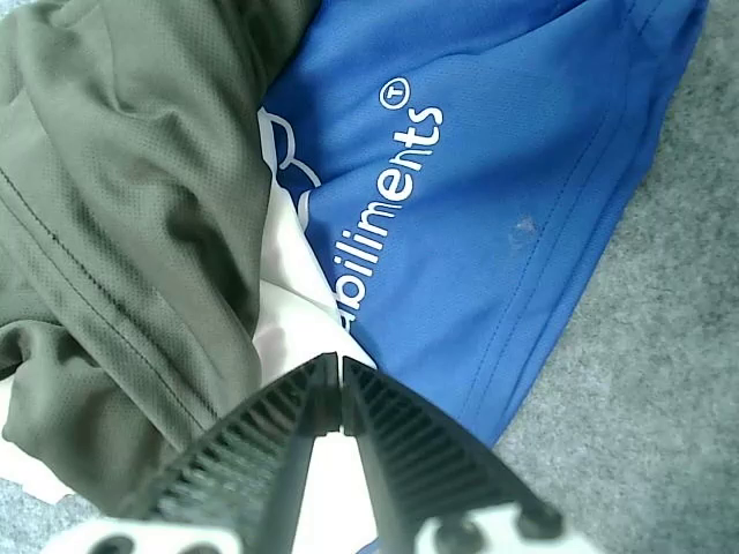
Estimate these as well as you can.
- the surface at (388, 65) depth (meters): 0.199
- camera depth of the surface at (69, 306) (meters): 0.182
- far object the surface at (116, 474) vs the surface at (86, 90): surface at (116, 474)
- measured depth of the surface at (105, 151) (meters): 0.165
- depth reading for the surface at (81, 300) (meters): 0.182
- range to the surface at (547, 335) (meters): 0.209
